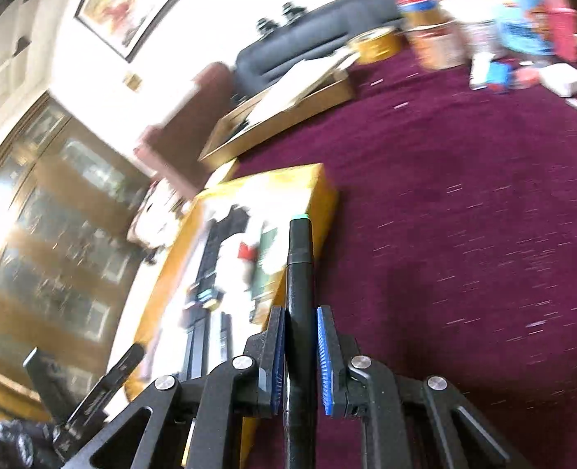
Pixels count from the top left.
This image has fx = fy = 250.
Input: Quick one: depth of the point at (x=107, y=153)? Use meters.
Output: about 2.55 metres
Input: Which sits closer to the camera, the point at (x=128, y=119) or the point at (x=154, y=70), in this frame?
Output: the point at (x=154, y=70)
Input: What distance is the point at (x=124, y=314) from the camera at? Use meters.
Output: about 2.46 metres
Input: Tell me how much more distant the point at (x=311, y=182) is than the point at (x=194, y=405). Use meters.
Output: about 0.19 metres
